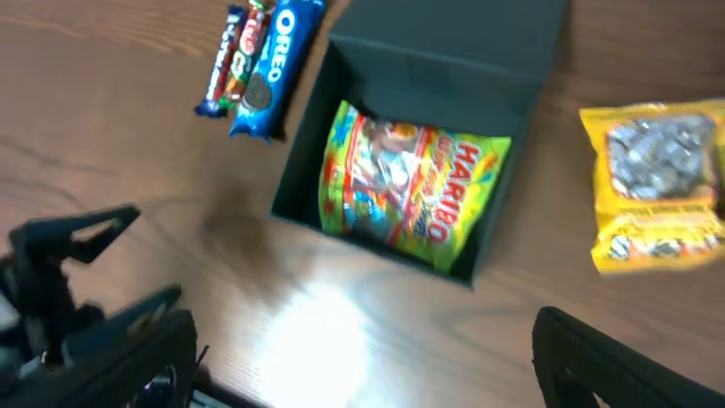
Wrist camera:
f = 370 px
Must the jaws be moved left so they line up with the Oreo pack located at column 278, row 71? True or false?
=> True
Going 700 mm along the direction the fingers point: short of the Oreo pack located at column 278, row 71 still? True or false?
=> False
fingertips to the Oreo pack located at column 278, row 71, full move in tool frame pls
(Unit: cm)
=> Move the gripper 9.4 cm left, 3.3 cm up and 36.3 cm forward.
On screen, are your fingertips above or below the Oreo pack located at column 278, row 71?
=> In the photo, the fingertips are below the Oreo pack located at column 278, row 71.
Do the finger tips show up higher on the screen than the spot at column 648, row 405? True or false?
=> True.
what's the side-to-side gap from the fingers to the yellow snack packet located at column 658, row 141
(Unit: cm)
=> Probably 25.2 cm right.
